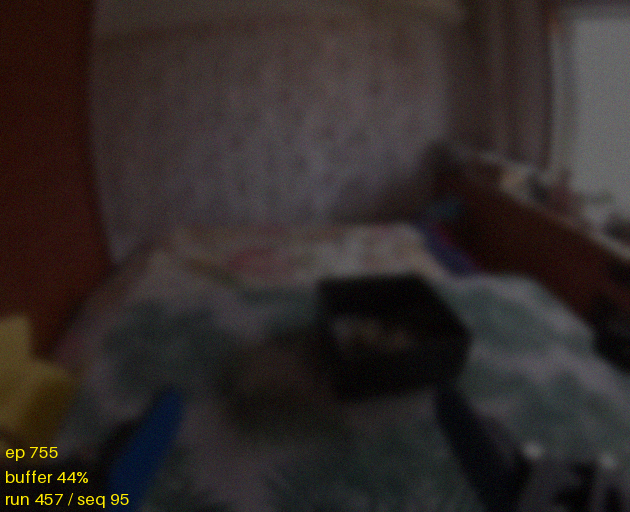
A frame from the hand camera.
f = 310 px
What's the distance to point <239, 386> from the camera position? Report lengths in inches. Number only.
10.5
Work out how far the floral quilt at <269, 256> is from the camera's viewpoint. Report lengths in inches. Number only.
49.1
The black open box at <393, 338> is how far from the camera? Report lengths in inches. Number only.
11.7
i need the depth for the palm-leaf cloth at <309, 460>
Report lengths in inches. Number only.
7.8
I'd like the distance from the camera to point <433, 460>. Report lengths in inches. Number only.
7.5
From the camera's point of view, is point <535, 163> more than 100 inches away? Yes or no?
No.
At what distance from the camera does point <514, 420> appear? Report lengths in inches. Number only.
8.5
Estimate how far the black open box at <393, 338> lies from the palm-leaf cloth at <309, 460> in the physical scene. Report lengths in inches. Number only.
5.8
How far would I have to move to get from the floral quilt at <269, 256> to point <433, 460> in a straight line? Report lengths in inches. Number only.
43.4
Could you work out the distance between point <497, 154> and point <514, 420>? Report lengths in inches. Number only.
83.8
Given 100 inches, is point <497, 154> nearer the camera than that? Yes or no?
Yes.
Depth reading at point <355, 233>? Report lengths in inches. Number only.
57.9
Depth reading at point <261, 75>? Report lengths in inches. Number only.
70.3
